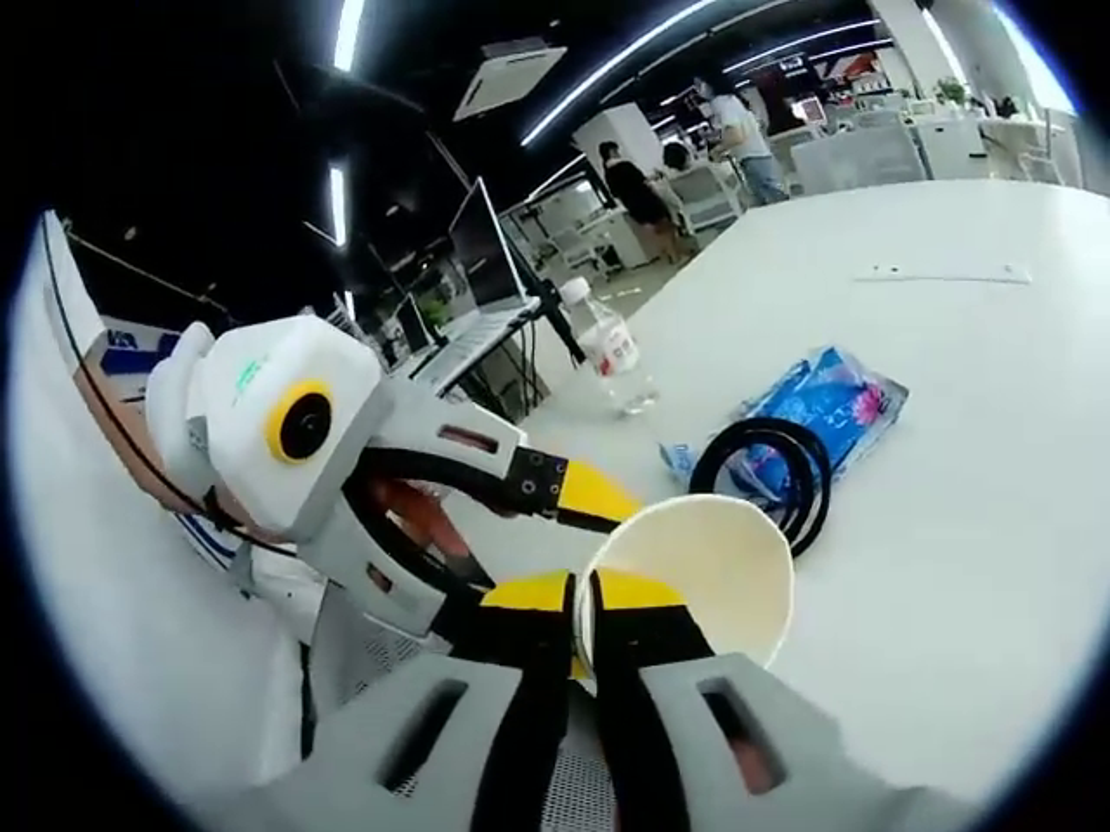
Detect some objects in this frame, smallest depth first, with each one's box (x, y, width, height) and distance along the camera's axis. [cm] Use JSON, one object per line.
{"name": "black cable coil", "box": [689, 418, 143, 140], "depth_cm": 19.9}
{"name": "blue tissue pack", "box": [661, 347, 248, 161], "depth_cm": 23.6}
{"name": "clear plastic bottle", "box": [560, 277, 99, 139], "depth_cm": 39.9}
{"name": "black computer monitor", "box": [449, 179, 77, 128], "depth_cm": 67.0}
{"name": "black computer monitor", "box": [395, 295, 37, 59], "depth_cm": 143.8}
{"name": "white office chair", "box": [668, 165, 76, 69], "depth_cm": 242.9}
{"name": "white desk", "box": [579, 208, 77, 61], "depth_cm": 411.4}
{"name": "white office chair", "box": [552, 227, 53, 47], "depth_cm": 475.9}

